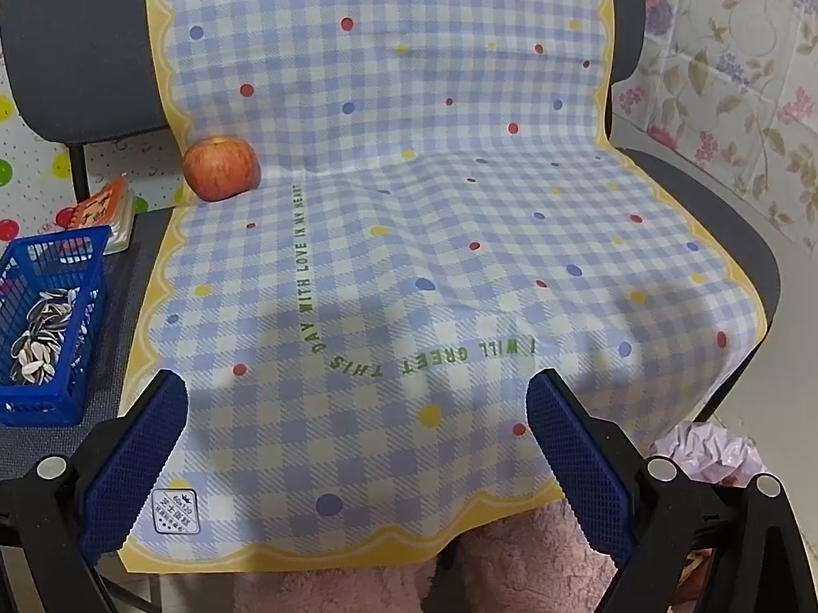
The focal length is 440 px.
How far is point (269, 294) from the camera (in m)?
0.34
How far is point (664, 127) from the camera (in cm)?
65.4
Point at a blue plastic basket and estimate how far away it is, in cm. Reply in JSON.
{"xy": [59, 260], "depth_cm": 32.2}
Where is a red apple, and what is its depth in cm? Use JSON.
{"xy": [221, 166], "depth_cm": 43.6}
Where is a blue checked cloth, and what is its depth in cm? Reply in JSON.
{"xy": [443, 234], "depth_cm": 37.8}
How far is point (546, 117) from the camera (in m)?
0.54
